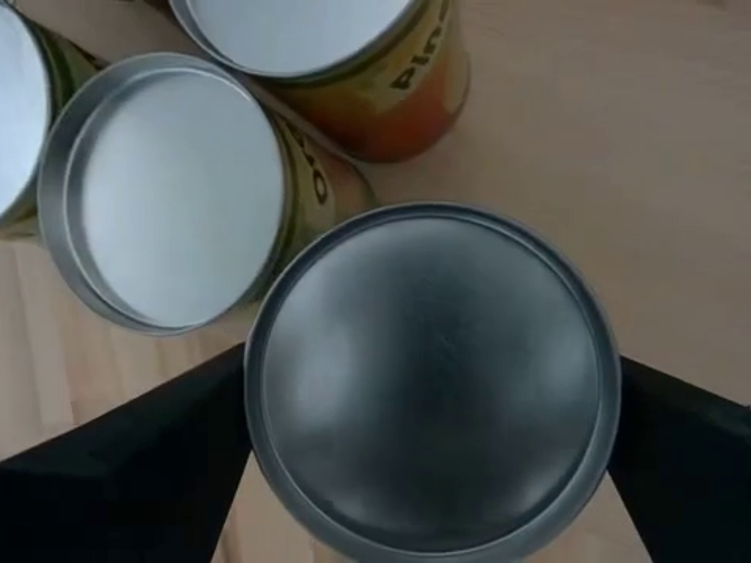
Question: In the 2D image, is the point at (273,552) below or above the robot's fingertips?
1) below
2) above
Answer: 1

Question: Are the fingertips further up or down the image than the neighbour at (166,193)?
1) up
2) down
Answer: 2

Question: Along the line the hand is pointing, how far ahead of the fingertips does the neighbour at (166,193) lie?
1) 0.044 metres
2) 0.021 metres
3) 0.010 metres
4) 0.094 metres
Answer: 2

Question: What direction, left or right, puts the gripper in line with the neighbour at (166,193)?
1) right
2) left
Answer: 2

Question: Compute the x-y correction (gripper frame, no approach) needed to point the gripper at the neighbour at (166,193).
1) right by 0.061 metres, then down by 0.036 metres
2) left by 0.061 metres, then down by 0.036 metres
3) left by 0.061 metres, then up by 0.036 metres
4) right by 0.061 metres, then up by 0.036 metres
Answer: 3

